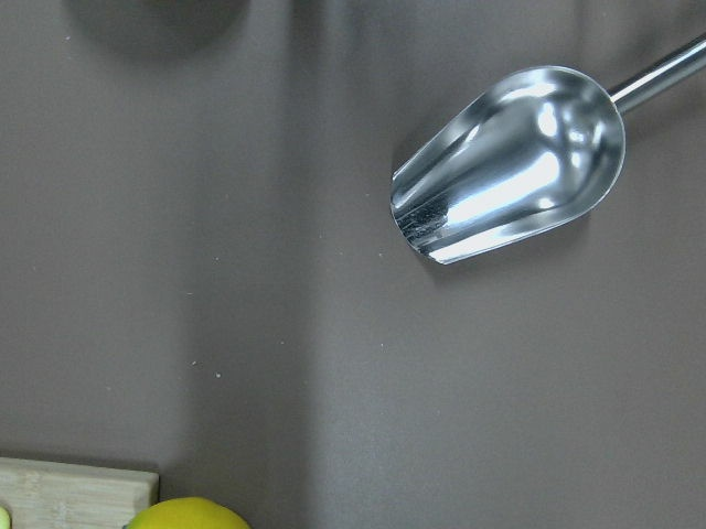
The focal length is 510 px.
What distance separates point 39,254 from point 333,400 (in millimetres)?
237

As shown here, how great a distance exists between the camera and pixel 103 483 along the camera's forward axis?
0.351 meters

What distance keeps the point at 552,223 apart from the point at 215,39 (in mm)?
265

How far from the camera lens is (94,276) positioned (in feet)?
1.201

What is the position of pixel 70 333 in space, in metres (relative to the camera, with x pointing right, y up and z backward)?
(-0.205, -0.051, -0.367)

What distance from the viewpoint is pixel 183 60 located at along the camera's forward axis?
361mm

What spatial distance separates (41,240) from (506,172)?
0.330 m

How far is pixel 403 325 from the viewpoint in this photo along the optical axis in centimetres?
36.1

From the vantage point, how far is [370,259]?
36.1 cm

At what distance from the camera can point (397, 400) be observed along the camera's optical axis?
0.363 metres

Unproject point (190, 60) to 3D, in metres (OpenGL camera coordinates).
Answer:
(-0.116, 0.144, -0.361)

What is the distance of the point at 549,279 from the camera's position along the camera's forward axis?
1.176 feet

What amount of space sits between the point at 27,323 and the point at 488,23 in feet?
1.286

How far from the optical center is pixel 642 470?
36.0cm

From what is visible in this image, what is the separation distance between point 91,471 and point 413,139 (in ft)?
1.069

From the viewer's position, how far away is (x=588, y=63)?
35.5cm

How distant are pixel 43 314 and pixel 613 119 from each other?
0.407 m

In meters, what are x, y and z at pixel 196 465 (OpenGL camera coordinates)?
(-0.113, -0.146, -0.367)
